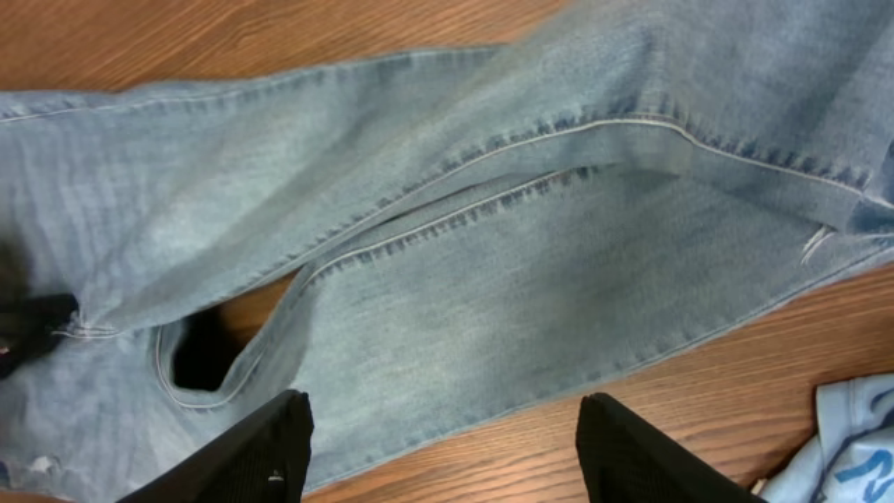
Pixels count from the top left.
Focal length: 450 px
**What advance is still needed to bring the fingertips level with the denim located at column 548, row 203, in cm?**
Looks like 22.0 cm.

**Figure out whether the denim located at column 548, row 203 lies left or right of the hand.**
Right, no doubt.

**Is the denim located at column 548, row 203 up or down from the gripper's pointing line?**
Go down.

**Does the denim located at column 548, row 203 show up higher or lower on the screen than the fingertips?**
The denim located at column 548, row 203 is higher in the frame.

